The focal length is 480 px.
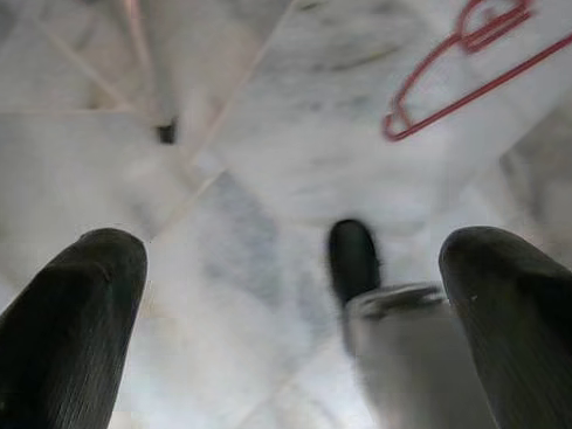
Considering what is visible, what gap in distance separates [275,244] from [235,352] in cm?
16.0

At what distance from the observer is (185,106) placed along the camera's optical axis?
64.4 cm

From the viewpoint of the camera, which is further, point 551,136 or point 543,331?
point 551,136

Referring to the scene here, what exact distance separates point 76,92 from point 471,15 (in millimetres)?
544

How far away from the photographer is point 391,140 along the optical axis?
0.637 m

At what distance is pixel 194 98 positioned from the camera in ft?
2.110

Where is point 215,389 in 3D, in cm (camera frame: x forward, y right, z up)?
(66.0, -9.8, -24.7)

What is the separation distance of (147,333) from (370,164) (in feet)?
1.267

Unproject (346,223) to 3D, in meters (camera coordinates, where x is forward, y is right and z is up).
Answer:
(0.640, 0.081, -0.013)

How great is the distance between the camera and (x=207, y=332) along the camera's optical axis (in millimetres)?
657

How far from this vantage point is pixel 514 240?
92mm

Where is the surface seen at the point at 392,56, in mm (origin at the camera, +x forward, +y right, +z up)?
(631, 138, 205)

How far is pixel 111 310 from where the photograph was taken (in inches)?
2.97

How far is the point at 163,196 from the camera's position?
0.654 metres

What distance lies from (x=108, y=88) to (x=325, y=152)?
313 millimetres

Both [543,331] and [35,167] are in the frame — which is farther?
[35,167]

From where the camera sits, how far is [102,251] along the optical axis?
8.4 cm

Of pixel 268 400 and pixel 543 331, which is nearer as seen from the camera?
pixel 543 331

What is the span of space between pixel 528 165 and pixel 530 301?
63.0cm

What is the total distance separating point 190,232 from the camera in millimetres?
654

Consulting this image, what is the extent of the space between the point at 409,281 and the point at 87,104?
0.509 meters
